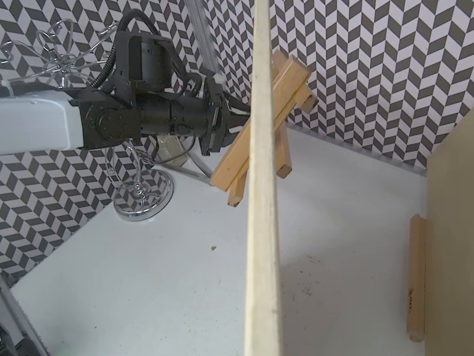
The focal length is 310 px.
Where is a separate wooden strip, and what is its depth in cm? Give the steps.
Position in the image: (419, 224)
Edge pixels: (415, 341), (417, 215)
Apparent size = √((417 - 415)² + (341 - 215)²) = 126 px
Physical size ≈ 19.9 cm
Distance from the camera = focal length × physical size / apparent size = 310 × 19.9 / 126 = 49.0 cm
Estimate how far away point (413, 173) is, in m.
0.65
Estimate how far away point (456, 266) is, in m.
0.41
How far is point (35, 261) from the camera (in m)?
0.77
